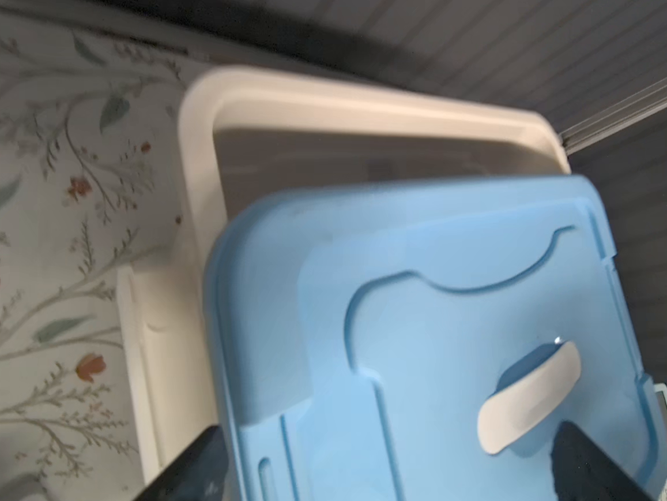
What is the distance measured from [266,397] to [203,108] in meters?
0.110

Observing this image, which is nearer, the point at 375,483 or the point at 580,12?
the point at 375,483

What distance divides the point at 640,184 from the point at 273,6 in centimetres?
73.2

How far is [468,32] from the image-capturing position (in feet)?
1.431

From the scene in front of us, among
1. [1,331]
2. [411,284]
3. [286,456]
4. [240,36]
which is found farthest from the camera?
[240,36]

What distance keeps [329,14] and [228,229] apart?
1.068 ft

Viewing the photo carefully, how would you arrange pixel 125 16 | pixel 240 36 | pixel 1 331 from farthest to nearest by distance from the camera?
pixel 240 36 > pixel 125 16 > pixel 1 331

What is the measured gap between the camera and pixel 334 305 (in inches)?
6.27

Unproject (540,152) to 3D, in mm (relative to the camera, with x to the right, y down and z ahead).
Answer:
(181, -80, 311)

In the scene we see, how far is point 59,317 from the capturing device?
0.894ft

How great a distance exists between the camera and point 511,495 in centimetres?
17.7

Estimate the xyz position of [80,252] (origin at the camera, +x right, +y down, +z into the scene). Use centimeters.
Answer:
(-16.5, 0.0, 28.6)

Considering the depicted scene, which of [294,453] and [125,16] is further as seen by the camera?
[125,16]

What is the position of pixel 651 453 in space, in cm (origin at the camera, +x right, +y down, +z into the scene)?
(23.3, 13.9, 26.2)

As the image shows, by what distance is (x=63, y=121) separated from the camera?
29.9cm

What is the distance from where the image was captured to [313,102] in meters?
0.203

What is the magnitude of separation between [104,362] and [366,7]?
36.7 cm

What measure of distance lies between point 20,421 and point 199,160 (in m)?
0.195

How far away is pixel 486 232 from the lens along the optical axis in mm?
211

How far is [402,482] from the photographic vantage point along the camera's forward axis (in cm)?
15.3

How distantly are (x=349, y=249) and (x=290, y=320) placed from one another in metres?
0.037

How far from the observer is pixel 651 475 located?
0.254 metres
